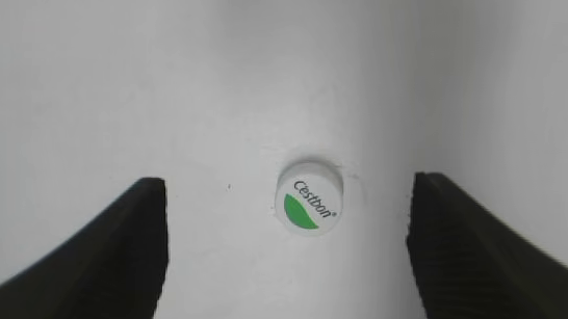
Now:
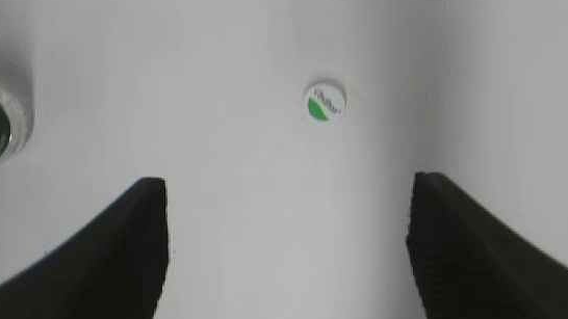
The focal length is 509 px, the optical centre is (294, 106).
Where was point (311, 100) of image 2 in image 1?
[290, 198]
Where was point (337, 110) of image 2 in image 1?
[331, 213]
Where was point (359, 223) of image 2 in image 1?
out of view
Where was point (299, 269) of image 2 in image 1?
out of view
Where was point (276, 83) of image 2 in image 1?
[233, 164]
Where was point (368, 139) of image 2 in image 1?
[379, 244]
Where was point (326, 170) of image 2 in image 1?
[315, 288]
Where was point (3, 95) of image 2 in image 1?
out of view
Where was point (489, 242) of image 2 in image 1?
on the gripper
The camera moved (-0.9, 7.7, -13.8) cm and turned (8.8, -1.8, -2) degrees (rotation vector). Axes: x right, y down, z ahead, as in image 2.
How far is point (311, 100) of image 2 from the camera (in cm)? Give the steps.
Same point in image 1: (290, 198)
Lens distortion: small
With the camera's turn undone = (290, 198) rotated by (-8.8, 1.8, 2) degrees = (301, 282)
Shift in y = 282 - 100 = 182 px
Pixels from centre = 282 - 106 = 176 px
Depth = (focal length · move down - pixels from centre · move ahead) / shift = (509 · 7.7 - 176 · (-13.8)) / 182 = (3919.3 - (-2428.8)) / 182 = 6348.1 / 182 = 34.9 cm
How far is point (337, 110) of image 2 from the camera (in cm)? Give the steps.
Same point in image 1: (331, 213)
Lens distortion: small
With the camera's turn undone = (331, 213) rotated by (-8.8, 1.8, 2) degrees = (344, 300)
Shift in y = 300 - 110 = 190 px
Pixels from centre = 300 - 106 = 194 px
Depth = (focal length · move down - pixels from centre · move ahead) / shift = (509 · 7.7 - 194 · (-13.8)) / 190 = (3919.3 - (-2677.2)) / 190 = 6596.5 / 190 = 34.7 cm
